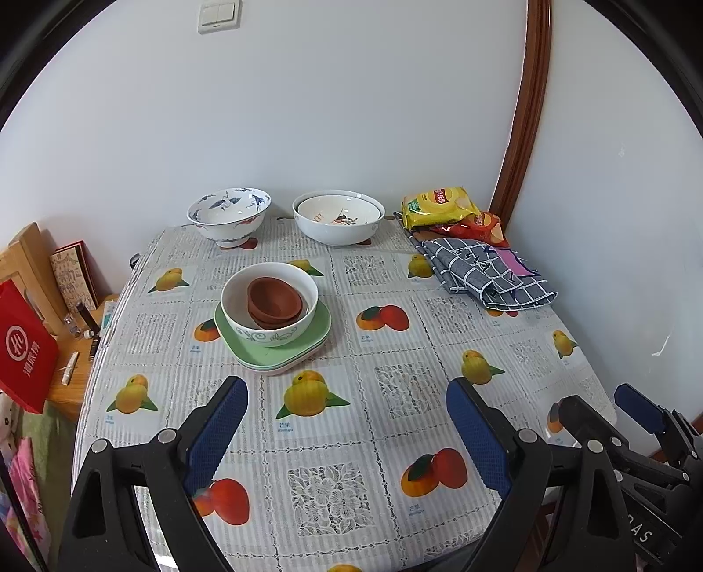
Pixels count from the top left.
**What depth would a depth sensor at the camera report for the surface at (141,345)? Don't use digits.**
Thirty-two centimetres

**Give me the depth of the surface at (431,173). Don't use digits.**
Sixty-four centimetres

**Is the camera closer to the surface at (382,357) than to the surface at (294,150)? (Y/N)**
Y

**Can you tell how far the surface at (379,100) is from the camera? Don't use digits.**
Forty-nine centimetres

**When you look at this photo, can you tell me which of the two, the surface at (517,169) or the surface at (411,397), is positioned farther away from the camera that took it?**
The surface at (517,169)

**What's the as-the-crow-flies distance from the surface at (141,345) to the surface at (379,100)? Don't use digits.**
Sixty-eight centimetres

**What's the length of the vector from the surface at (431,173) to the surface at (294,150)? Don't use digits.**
Thirty-six centimetres

